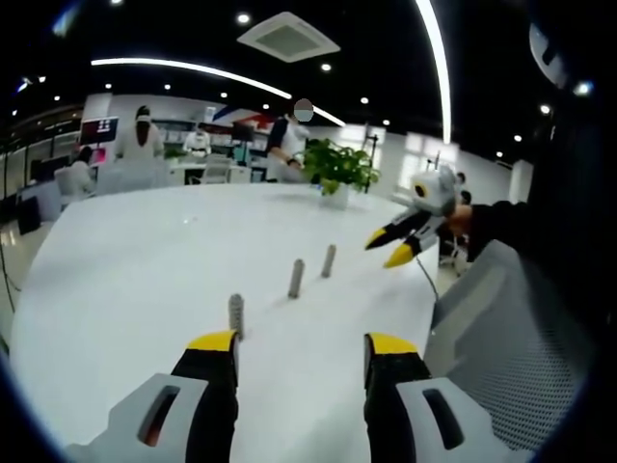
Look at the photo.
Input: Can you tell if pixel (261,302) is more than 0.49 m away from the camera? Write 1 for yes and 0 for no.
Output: 0
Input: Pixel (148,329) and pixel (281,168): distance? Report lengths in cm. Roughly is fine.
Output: ~162 cm
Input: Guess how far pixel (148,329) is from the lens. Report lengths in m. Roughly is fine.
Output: Maybe 0.16 m.
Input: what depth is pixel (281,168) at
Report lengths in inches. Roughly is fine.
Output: The camera is 64 in from pixel (281,168).
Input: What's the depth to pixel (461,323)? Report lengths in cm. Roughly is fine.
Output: About 21 cm.
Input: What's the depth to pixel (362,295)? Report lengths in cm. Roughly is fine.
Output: Depth: 32 cm.
